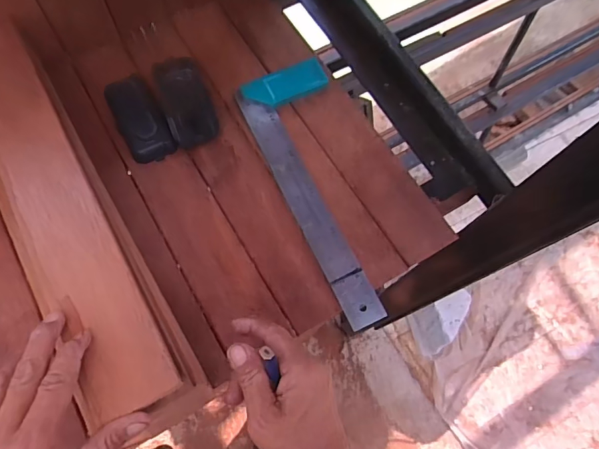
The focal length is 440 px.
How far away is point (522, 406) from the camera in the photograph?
1228 millimetres

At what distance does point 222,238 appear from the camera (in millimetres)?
451

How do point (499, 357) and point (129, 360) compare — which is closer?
point (129, 360)

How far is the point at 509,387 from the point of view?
124.1cm

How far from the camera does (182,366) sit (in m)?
0.347

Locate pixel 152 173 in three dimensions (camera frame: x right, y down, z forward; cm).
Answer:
(-16.0, -5.5, 47.2)

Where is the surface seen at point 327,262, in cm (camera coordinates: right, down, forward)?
(2.8, 3.8, 44.4)

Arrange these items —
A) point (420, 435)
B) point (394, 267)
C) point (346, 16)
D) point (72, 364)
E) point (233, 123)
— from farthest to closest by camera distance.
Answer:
point (420, 435) > point (346, 16) > point (233, 123) > point (394, 267) > point (72, 364)

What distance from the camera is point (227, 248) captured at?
44.7cm

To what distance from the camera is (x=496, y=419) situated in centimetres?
120.6

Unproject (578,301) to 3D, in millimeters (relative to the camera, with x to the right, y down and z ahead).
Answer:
(798, 220, 1308)

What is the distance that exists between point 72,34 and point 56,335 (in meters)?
0.361

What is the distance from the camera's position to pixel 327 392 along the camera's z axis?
0.308 m

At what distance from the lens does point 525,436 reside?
3.956ft

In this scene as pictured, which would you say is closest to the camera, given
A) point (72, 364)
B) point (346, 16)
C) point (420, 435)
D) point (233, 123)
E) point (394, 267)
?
point (72, 364)

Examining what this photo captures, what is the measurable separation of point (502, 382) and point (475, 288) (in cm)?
26.1

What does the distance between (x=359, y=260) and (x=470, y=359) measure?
36.57 inches

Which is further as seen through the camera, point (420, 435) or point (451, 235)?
point (420, 435)

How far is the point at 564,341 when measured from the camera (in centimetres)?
127.5

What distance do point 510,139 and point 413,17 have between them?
73.4 centimetres

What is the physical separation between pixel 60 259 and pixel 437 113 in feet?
1.340

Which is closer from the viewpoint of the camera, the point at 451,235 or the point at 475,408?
the point at 451,235

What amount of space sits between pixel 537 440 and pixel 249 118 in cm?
121.1
